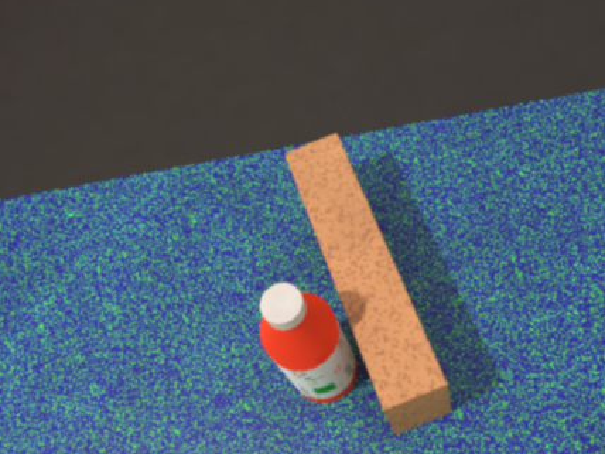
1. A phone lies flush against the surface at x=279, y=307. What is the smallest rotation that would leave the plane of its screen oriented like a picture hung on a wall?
90°
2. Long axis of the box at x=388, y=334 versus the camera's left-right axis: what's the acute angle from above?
72°
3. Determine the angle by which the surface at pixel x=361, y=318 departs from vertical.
90°
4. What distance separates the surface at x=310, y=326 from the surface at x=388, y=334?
7 cm
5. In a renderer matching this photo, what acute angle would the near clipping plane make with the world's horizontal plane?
31°
